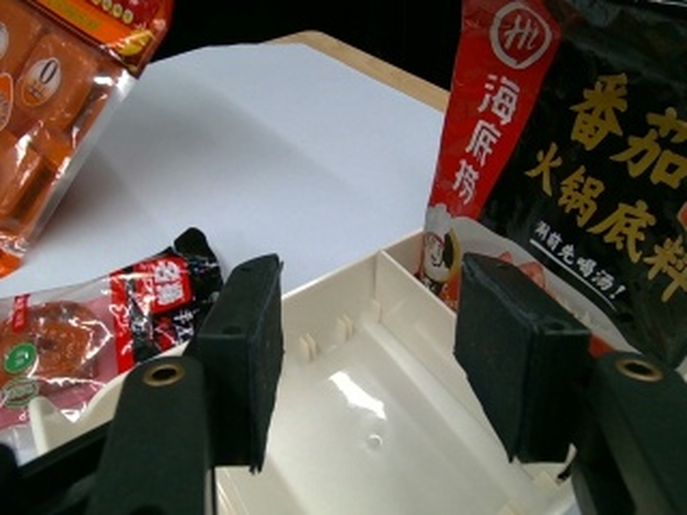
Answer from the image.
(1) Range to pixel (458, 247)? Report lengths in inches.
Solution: That's 9.1 in.
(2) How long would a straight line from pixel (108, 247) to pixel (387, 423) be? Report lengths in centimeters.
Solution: I get 23.4 cm.
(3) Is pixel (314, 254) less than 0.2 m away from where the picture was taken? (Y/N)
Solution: N.
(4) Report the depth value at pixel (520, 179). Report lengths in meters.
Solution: Looks like 0.191 m.
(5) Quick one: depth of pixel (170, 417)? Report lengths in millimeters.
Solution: I'd estimate 59 mm.
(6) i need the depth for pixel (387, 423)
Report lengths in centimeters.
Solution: That's 23.9 cm.
